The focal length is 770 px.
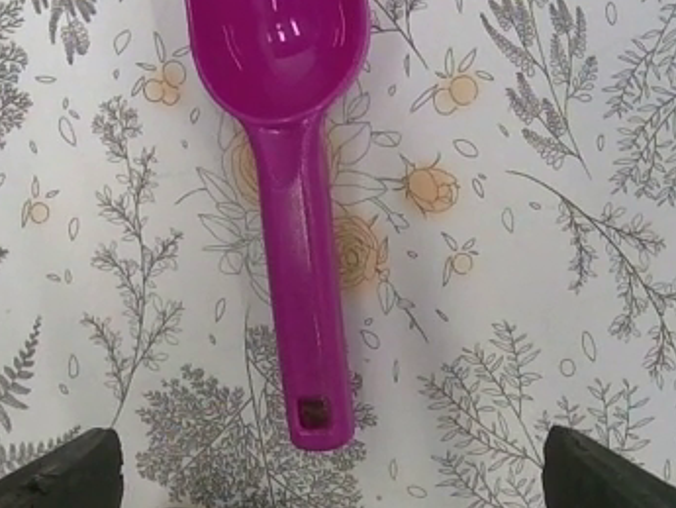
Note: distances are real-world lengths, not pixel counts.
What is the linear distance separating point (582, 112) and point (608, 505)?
0.208 m

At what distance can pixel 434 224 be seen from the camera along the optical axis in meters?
0.289

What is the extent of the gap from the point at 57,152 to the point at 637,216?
0.217 metres

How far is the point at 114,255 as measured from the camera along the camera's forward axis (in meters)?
0.289

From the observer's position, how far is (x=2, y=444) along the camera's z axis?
283 millimetres

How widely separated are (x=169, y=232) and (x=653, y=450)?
0.198 m

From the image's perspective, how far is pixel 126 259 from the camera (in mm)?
289

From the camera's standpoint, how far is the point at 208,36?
0.824 ft

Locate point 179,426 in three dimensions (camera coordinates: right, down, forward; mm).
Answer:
(-59, 65, 283)

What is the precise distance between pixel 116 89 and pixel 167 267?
0.069 m

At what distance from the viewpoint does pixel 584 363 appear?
0.930 feet

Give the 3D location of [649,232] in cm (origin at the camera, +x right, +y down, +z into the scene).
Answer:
(11.6, -0.8, 28.7)

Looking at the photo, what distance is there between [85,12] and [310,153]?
11.3cm

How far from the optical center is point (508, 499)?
0.280 m

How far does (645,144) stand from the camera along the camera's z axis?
290 mm

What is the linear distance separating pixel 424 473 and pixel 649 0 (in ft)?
0.635

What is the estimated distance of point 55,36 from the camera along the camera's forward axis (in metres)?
0.296

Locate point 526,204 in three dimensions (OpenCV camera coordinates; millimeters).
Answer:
(70, -18, 289)
